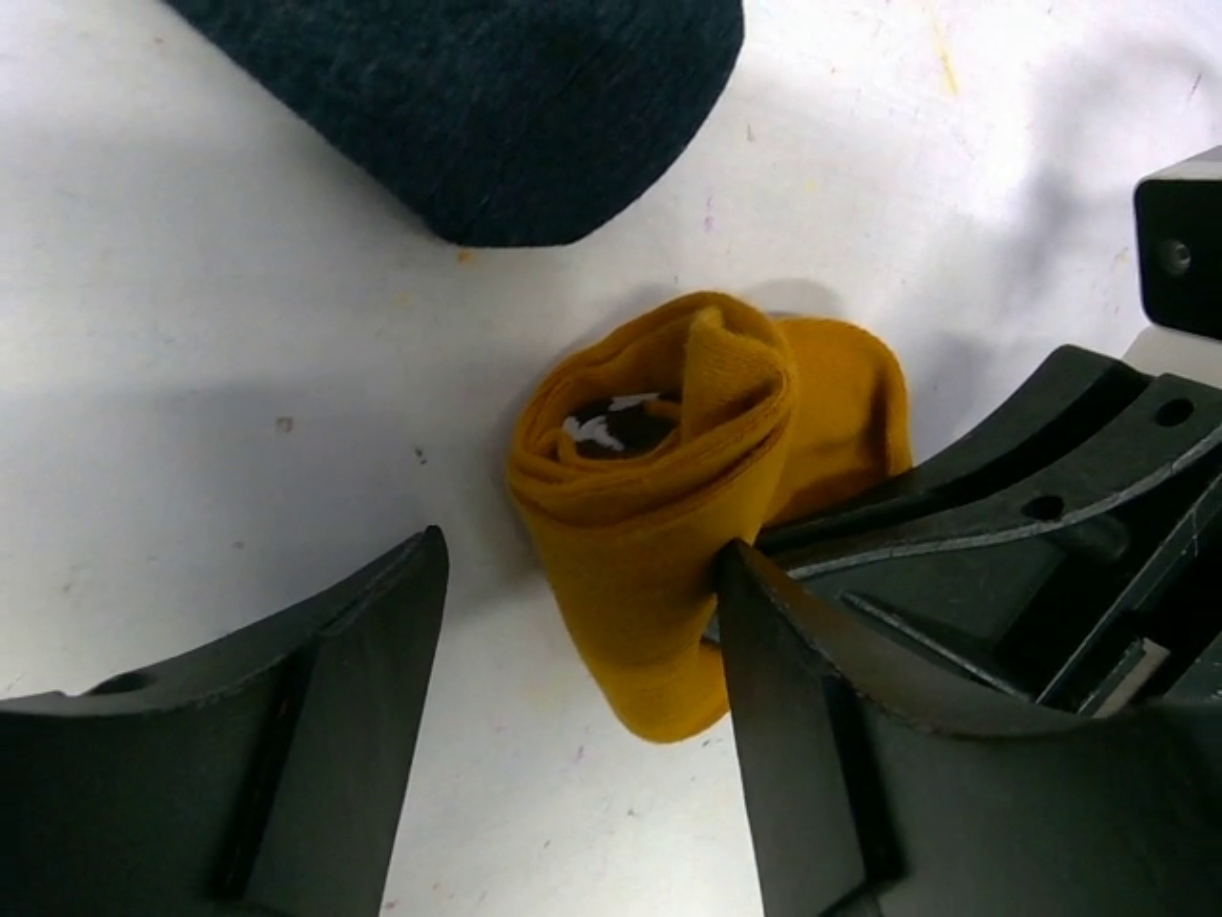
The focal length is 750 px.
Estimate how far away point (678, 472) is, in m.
0.135
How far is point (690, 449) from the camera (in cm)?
13.7
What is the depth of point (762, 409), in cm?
13.8
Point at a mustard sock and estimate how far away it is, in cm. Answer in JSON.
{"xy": [770, 419], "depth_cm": 13.8}
